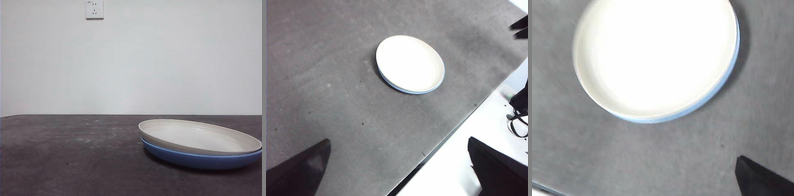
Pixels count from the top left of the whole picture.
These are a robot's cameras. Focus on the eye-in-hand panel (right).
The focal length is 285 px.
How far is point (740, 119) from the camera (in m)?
0.310
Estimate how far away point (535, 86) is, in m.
0.430
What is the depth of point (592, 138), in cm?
36.9
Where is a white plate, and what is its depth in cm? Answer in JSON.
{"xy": [654, 41], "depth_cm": 37.6}
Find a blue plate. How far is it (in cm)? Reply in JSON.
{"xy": [731, 64], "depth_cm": 31.1}
